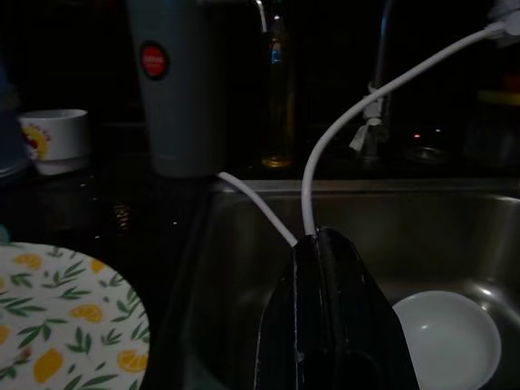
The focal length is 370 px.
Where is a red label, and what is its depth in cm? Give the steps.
Position in the image: (154, 56)
Endpoints: (153, 42), (156, 78)
Span in pixels = √((156 − 153)² + (78 − 42)²) = 36 px
Real span ≈ 4.2 cm
Depth = focal length × real span / span in pixels = 370 × 4.2 / 36 = 43.2 cm
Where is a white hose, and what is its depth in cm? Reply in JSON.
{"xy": [222, 175], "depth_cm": 54.6}
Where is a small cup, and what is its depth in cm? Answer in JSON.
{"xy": [55, 133], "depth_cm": 49.5}
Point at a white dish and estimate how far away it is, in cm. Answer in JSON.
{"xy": [454, 339], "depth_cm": 49.5}
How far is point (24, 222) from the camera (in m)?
0.384
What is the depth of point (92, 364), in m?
0.208
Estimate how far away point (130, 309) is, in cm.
24.5
